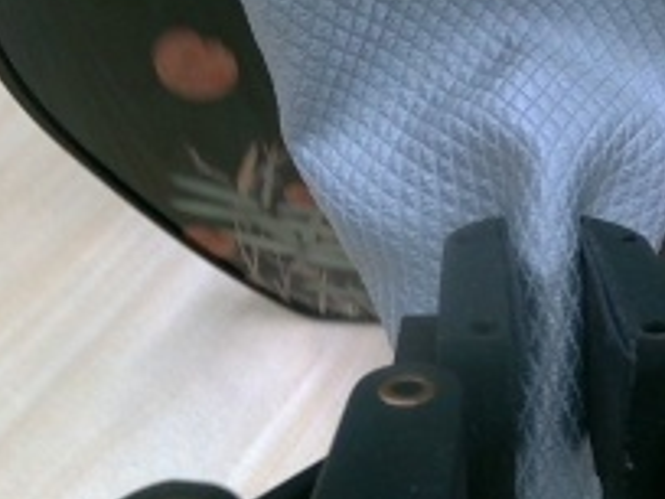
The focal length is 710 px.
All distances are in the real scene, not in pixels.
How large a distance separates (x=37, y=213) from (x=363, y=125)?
18.3cm

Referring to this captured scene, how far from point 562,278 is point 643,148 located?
0.022 metres

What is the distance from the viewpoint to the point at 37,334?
0.787 ft

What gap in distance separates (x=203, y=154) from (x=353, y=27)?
0.083 meters

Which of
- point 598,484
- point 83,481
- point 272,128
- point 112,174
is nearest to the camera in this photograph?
point 598,484

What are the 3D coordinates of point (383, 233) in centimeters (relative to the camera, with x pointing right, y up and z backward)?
(0.7, 0.2, -10.1)

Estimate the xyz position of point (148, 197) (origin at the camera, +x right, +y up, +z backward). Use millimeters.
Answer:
(-44, 13, -187)

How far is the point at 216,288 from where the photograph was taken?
24.2cm

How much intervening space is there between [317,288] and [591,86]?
0.448ft

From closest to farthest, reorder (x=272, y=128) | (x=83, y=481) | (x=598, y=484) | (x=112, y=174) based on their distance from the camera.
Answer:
1. (x=598, y=484)
2. (x=272, y=128)
3. (x=112, y=174)
4. (x=83, y=481)

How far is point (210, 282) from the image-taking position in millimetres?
242

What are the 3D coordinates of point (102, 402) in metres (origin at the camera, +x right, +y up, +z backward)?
(-0.067, -0.046, -0.232)

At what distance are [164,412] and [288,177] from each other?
9.9 cm

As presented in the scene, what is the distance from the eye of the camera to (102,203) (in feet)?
0.829

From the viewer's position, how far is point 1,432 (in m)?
0.231

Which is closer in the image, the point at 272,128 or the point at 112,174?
the point at 272,128

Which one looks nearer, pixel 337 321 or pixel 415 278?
pixel 415 278

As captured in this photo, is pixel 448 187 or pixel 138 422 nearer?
pixel 448 187

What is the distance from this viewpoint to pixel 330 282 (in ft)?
0.691

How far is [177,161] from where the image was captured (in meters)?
0.172

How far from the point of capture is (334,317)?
235mm

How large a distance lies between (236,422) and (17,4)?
0.446ft

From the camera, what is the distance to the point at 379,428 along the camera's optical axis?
0.209ft
